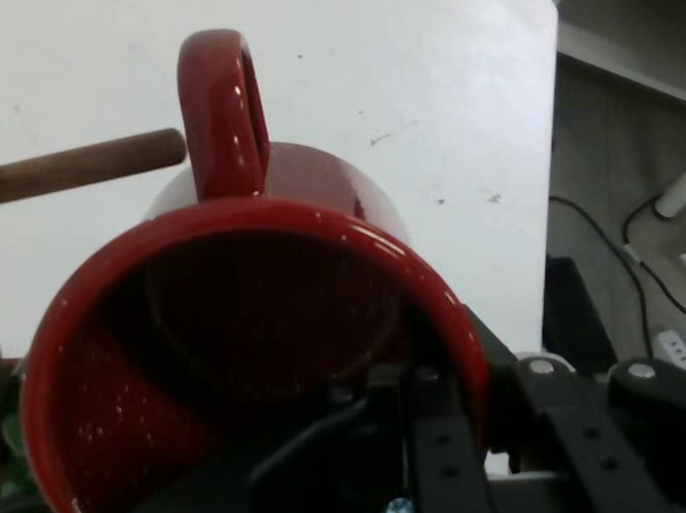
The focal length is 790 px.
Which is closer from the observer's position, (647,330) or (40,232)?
(40,232)

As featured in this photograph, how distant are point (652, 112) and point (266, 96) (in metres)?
1.205

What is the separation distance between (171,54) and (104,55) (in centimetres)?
5.0

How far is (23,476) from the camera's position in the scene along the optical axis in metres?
0.308

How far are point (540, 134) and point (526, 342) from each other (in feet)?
0.672

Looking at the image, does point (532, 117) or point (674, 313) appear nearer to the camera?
point (532, 117)

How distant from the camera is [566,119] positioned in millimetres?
1526

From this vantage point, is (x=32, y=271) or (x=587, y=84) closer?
(x=32, y=271)

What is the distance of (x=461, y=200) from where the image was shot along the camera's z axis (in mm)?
615

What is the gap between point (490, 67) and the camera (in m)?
0.707

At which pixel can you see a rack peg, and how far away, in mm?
(61, 166), 193 mm

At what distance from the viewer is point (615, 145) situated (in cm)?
152.3

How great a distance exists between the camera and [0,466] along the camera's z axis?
1.062 feet

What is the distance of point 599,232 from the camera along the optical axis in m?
1.394

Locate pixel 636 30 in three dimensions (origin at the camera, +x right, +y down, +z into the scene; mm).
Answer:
(497, -384, 1381)

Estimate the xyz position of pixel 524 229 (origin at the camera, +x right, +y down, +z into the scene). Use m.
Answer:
(0.139, -0.021, 0.616)

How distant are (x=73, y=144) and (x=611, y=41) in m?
1.061

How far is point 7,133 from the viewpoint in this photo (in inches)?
20.92
